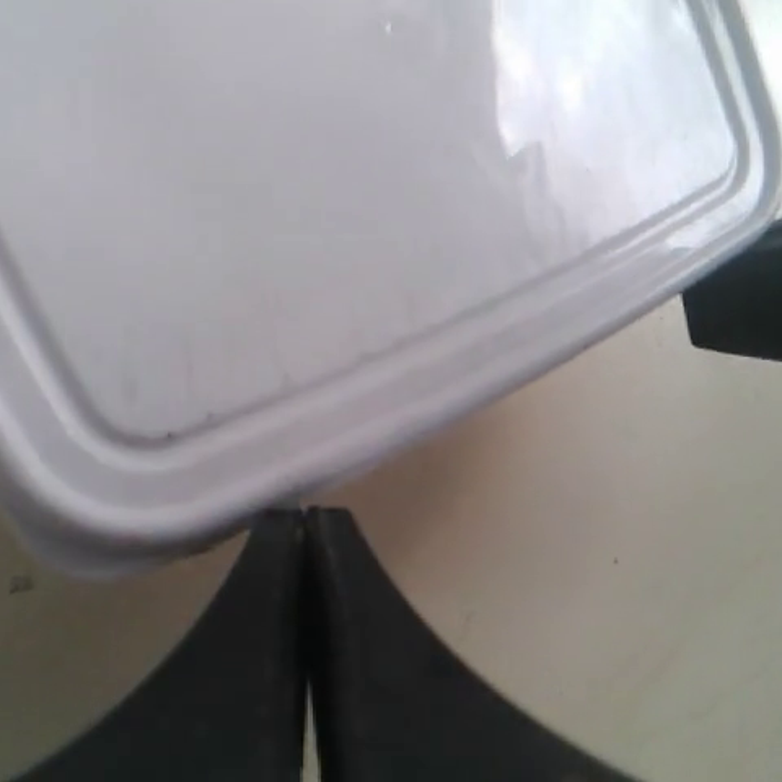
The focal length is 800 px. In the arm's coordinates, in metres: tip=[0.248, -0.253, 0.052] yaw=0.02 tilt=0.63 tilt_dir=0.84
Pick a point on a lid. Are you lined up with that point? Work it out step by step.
Lid: at (316, 212)
Where the gripper would land if lowered vertically: (171, 520)
Gap right in the picture ≈ 0.012 m
Gap up in the picture ≈ 0.061 m
Picture right, in the arm's axes = (cos(yaw), sin(yaw)) = (cos(0.02), sin(0.02)) = (1.000, 0.020)
Picture up, in the arm's axes = (-sin(yaw), cos(yaw)) = (-0.020, 1.000)
Move = gap right × picture right + gap up × picture up = 0.012 × (1.000, 0.020) + 0.061 × (-0.020, 1.000) = (0.011, 0.061) m
New position = tip + move = (0.248, -0.253) + (0.011, 0.061) = (0.259, -0.192) m
Length of the move = √(0.011² + 0.061²) = 0.062 m
Lined up (within 0.02 m)? 0.062 ≥ 0.02, so no
